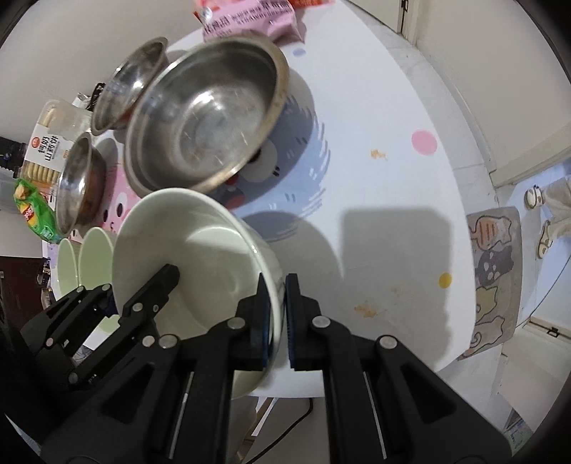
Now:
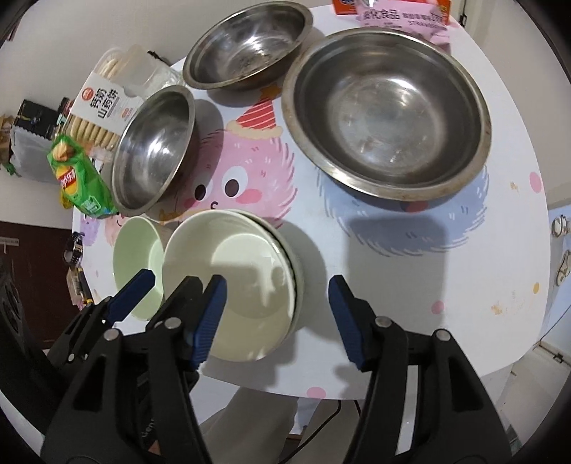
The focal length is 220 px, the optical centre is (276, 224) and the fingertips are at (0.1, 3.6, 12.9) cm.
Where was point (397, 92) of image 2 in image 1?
[222, 100]
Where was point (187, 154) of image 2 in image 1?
[90, 188]
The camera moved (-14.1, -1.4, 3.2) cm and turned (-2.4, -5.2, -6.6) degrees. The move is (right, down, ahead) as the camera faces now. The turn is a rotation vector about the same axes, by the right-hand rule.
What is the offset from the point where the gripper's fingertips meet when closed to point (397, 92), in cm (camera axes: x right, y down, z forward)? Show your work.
Same point in image 1: (222, 100)
Lens distortion: too large to triangulate
Depth by eye ≈ 17.2 cm
Right of the camera ≈ 12.6 cm
Down from the camera ≈ -13.6 cm
Offset = (right, down, depth) − fingertips = (12.6, -13.6, 17.2) − (0.1, 3.6, 12.9) = (12.5, -17.2, 4.3) cm
Would the fingertips close on that exact spot? no
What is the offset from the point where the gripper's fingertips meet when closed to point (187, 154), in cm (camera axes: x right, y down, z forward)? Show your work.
Same point in image 1: (90, 188)
Lens distortion: too large to triangulate
Depth by eye ≈ 21.5 cm
Right of the camera ≈ -9.6 cm
Down from the camera ≈ -7.6 cm
Offset = (right, down, depth) − fingertips = (-9.6, -7.6, 21.5) − (0.1, 3.6, 12.9) = (-9.7, -11.2, 8.6) cm
Would the fingertips close on that exact spot? no
